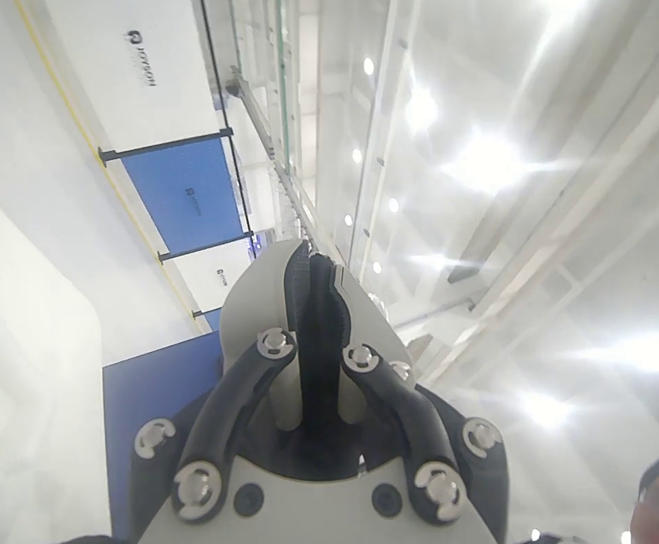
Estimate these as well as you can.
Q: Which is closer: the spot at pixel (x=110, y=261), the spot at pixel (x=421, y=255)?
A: spot at pixel (x=110, y=261)
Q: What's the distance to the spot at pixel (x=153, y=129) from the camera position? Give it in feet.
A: 8.9
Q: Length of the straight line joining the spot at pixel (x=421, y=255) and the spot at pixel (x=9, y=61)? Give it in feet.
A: 18.1
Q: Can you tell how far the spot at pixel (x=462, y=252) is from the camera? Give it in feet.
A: 17.5
